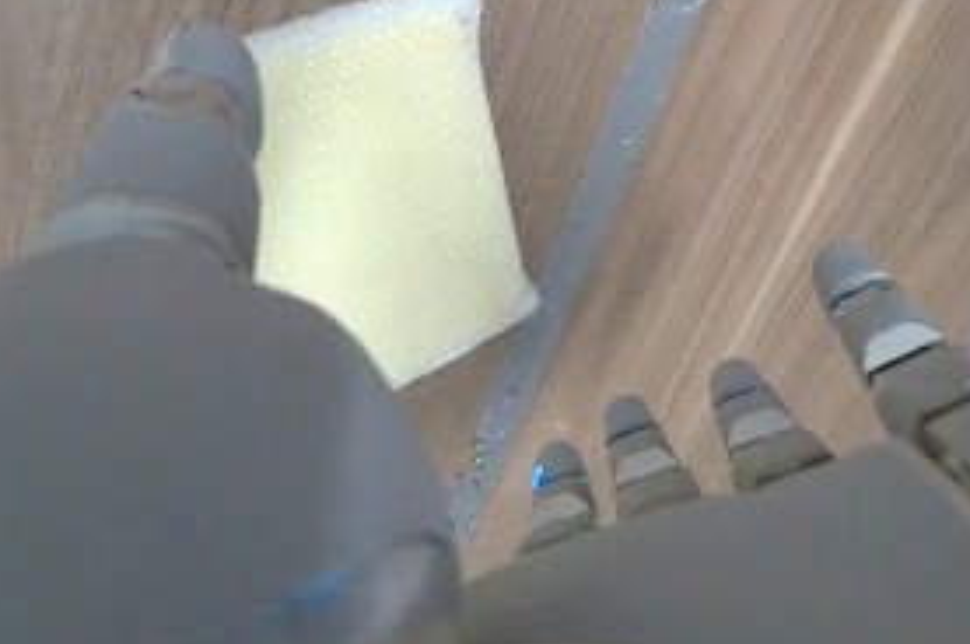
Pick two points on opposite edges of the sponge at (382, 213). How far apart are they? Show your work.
Physical size ~ 10.0 cm
Opposite edges: (345, 5), (412, 381)
Size in pixels = sqrt((412 - 345)**2 + (381 - 5)**2) = 382 px
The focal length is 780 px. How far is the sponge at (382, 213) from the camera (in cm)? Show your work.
Depth = focal length * physical size / size in pixels = 780 * 10.0 / 382 = 20.4 cm
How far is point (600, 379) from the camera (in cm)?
29.9
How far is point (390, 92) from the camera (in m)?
0.19
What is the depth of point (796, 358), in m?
0.35
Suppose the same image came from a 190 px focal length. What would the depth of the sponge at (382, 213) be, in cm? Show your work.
Depth = focal length * physical size / size in pixels = 190 * 10.0 / 382 = 5.0 cm
